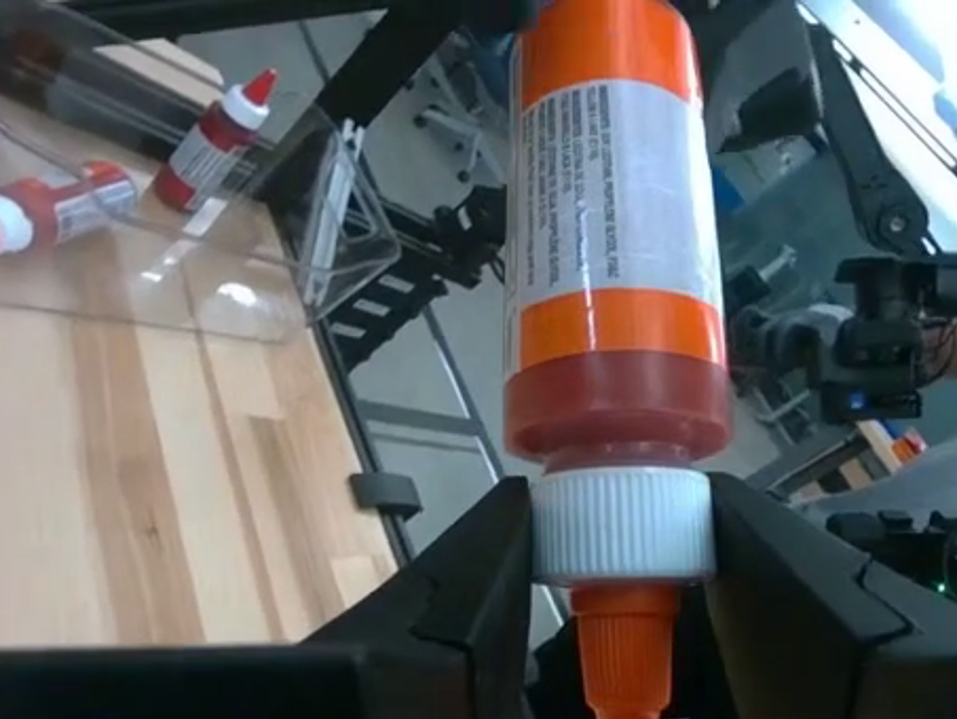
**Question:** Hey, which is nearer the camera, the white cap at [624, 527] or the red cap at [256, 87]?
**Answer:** The white cap.

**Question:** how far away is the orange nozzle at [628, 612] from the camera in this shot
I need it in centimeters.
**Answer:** Approx. 9.1 cm.

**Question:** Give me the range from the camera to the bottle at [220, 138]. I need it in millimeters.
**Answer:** Approx. 473 mm.

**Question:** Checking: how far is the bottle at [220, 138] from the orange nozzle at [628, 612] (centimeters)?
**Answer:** Approx. 49.7 cm.

